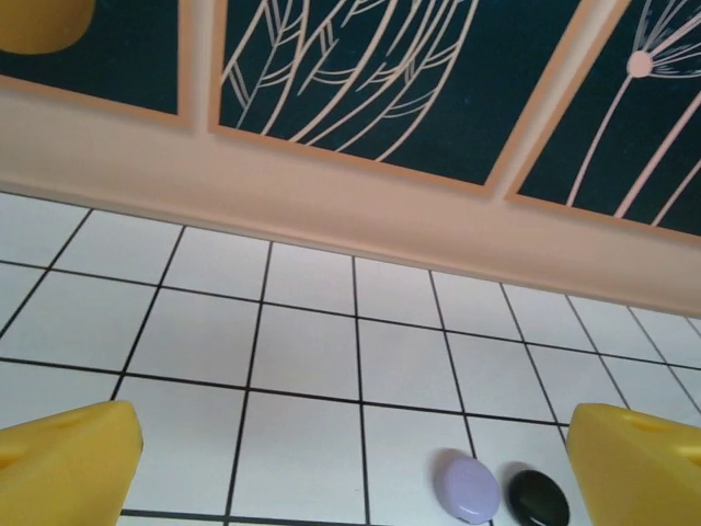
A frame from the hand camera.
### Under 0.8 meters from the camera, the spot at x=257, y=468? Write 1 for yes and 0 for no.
1

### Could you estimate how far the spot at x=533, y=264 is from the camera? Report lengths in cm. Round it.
59 centimeters

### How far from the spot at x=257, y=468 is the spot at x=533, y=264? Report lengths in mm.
449 millimeters

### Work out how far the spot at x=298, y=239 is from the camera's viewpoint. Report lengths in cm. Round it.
55 centimeters

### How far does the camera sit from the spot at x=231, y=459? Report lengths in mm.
320 millimeters

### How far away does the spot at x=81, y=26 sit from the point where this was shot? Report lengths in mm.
395 millimeters

